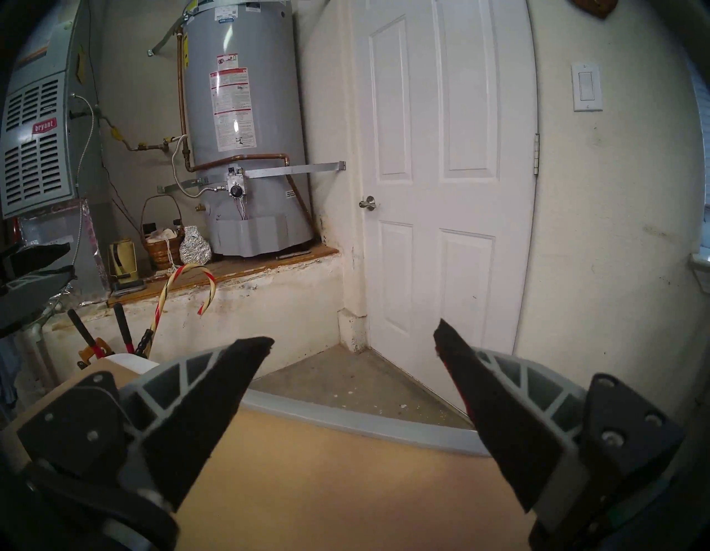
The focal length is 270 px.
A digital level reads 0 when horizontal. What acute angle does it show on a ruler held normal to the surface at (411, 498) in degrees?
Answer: About 90°
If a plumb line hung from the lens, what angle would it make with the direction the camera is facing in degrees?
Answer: About 67°
